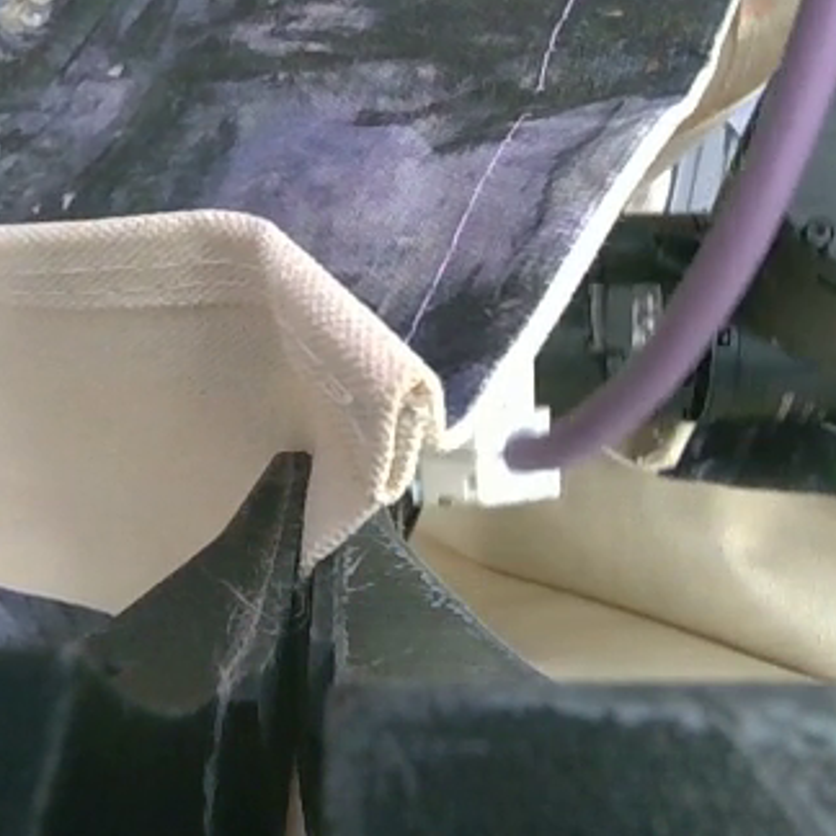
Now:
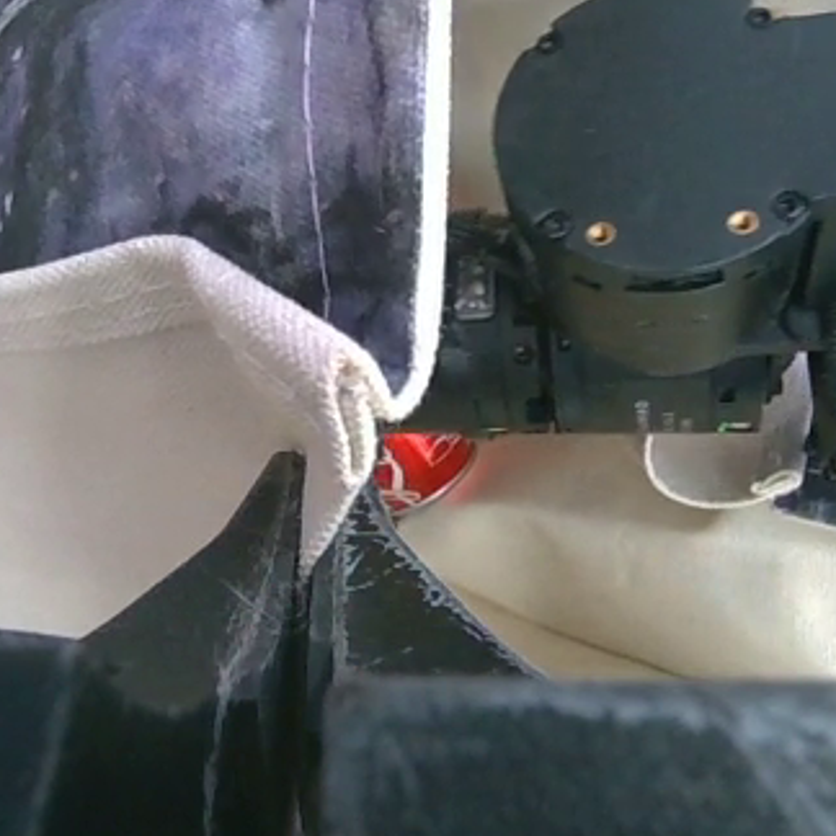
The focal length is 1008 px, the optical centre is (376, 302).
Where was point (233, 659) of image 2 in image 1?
on the gripper
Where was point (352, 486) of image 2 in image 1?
moved
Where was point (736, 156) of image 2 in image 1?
moved
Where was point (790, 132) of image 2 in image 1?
moved
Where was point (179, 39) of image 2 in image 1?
moved
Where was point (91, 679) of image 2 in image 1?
on the gripper
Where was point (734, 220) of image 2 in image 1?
moved
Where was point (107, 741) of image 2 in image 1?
on the gripper
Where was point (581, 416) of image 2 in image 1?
moved
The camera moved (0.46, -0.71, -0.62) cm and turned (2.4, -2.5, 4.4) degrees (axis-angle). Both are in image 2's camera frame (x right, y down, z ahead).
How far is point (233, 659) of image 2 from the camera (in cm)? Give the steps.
In image 1: it moves with the camera, so can't triangulate
Estimated depth ≈ 7.5 cm
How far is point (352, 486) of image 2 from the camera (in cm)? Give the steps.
In image 1: it moved, so can't triangulate
Estimated depth ≈ 11.2 cm
